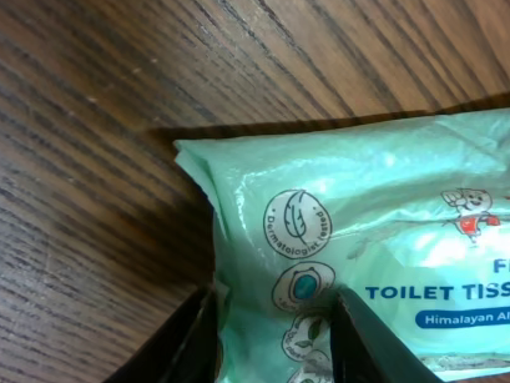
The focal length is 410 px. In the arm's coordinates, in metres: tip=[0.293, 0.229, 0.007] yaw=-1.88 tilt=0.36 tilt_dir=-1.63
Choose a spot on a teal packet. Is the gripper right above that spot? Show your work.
Teal packet: pixel (463, 213)
Going straight down, the gripper lands at: (271, 310)
Offset right in the image ≈ 0.046 m
Offset up in the image ≈ 0.021 m
Image right, in the arm's axes = (cos(yaw), sin(yaw)) = (cos(-1.88), sin(-1.88)) = (-0.304, -0.953)
Image up, in the arm's axes = (-sin(yaw), cos(yaw)) = (0.953, -0.304)
Move = offset right · image right + offset up · image up = 0.046 · (-0.304, -0.953) + 0.021 · (0.953, -0.304) = (0.006, -0.050) m
New position = tip + move = (0.293, 0.229) + (0.006, -0.050) = (0.299, 0.179) m
Length of the move = √(0.006² + (-0.050)²) = 0.050 m
Lined up (within 0.02 m)? 0.050 ≥ 0.02, so no
